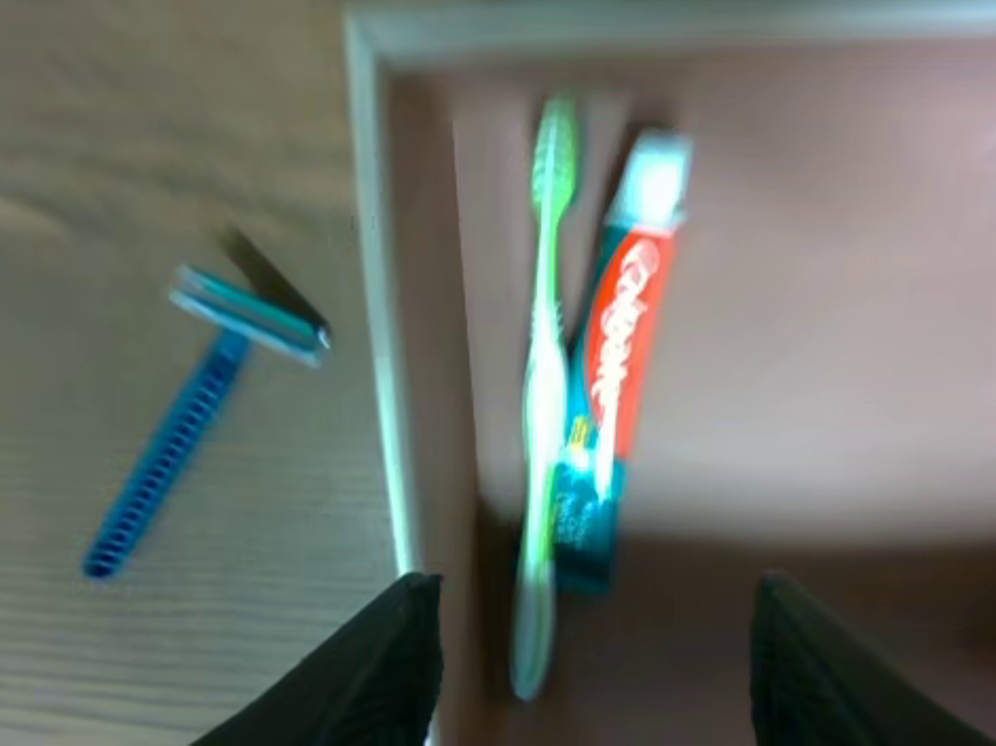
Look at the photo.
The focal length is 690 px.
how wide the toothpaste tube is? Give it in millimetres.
22 millimeters
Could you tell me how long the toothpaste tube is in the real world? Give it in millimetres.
145 millimeters
